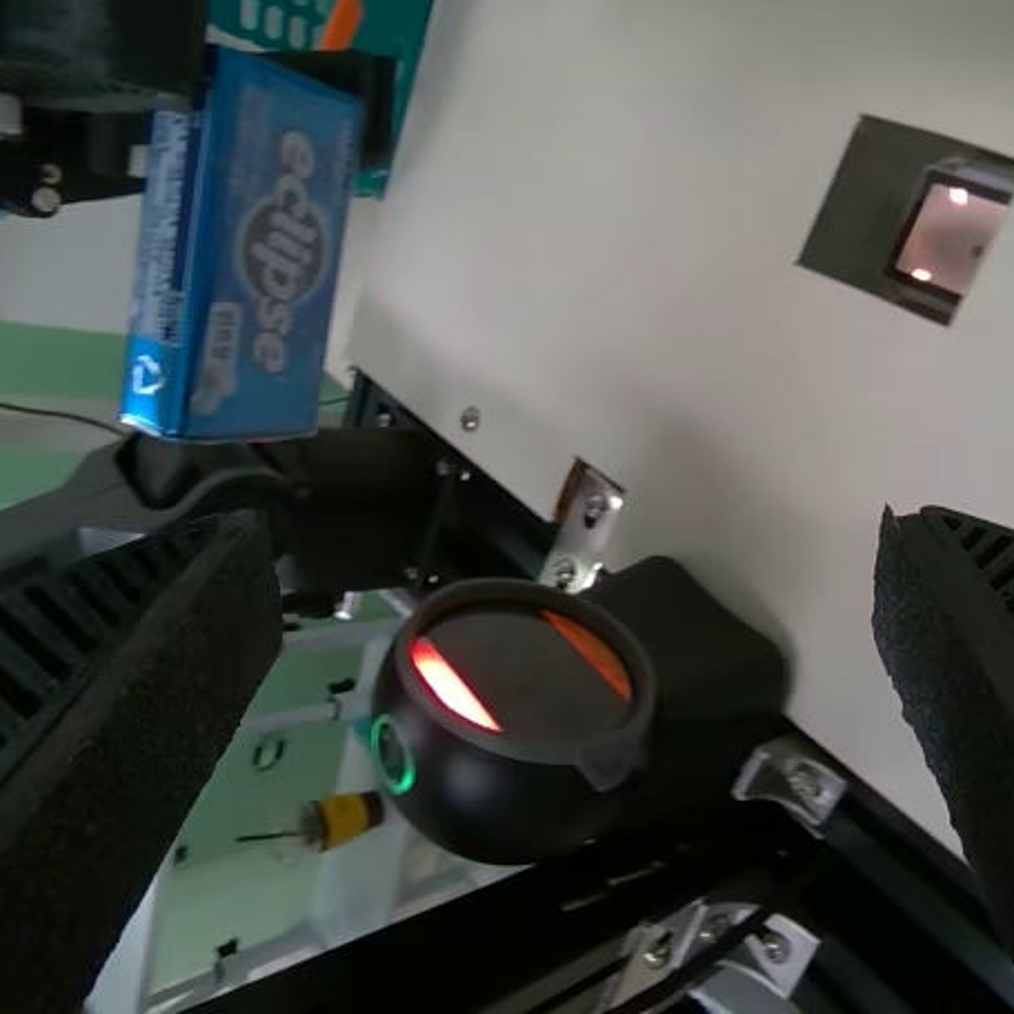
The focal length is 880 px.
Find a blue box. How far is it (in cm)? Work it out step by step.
Location: (250, 170)
Endpoints: (212, 442), (266, 61)
Apparent size = sqrt((266 - 212)^2 + (442 - 61)^2) = 385 px
Actual size: about 7.6 cm
Distance from the camera = focal length * actual size / apparent size = 880 * 7.6 / 385 = 17.4 cm
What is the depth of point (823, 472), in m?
0.342
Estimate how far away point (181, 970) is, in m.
1.425
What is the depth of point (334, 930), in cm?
145.8
